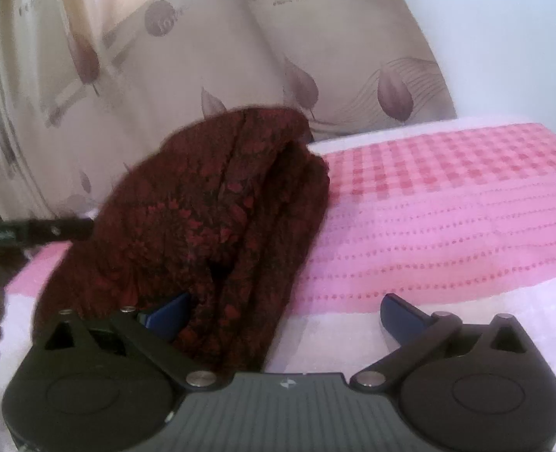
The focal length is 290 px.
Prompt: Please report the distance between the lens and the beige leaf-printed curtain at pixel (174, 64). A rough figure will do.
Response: Close to 18 inches.

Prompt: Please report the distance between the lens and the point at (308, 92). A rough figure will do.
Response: Close to 16 inches.

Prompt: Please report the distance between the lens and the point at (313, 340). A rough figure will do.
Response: Close to 6 inches.

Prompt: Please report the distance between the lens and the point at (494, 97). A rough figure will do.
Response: Close to 14 inches.

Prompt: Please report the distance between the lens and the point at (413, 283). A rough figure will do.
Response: Close to 7 inches.

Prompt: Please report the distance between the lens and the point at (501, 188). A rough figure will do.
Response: Close to 8 inches.

